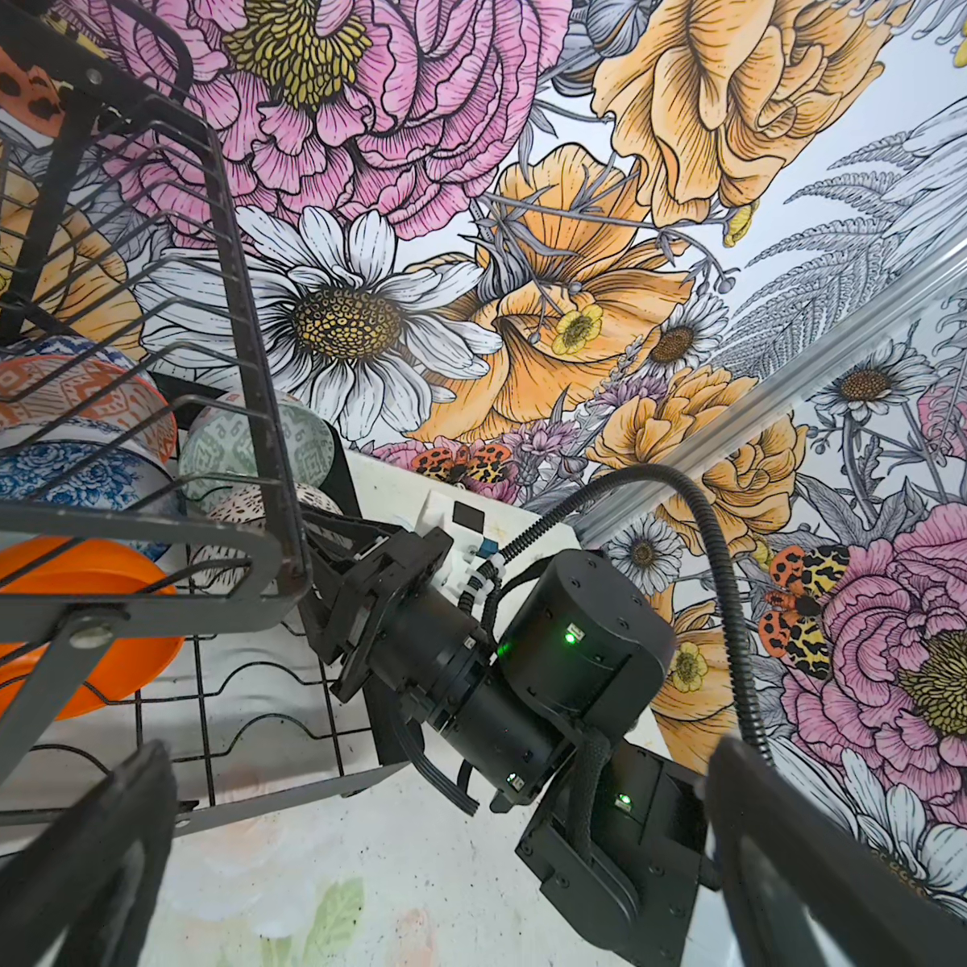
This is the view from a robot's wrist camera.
Robot, how far forward along the gripper's axis is the plain orange bowl at (129, 665) from your fingertips?

Approx. 16.5 cm

The gripper must shift which way to line up with the plain orange bowl at (129, 665), left or right?

Left

